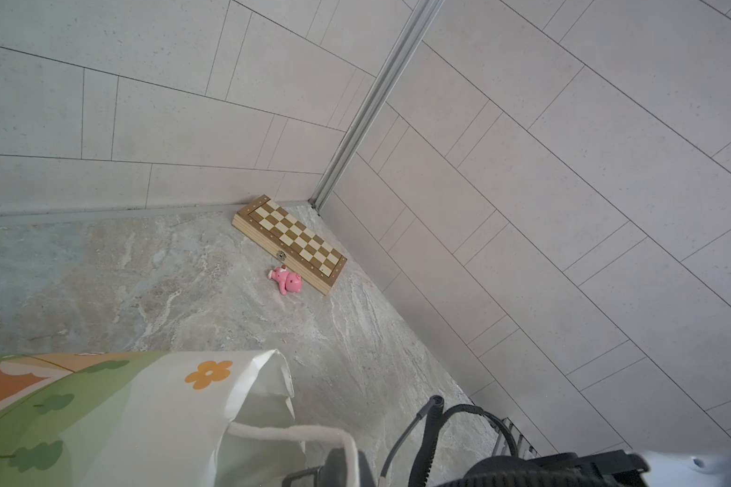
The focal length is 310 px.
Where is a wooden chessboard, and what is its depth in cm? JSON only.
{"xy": [261, 220], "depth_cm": 66.5}
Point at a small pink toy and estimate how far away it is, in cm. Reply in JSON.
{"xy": [289, 281], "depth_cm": 60.4}
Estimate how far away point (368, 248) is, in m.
0.890
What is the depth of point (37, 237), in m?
0.423
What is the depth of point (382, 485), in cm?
25.6
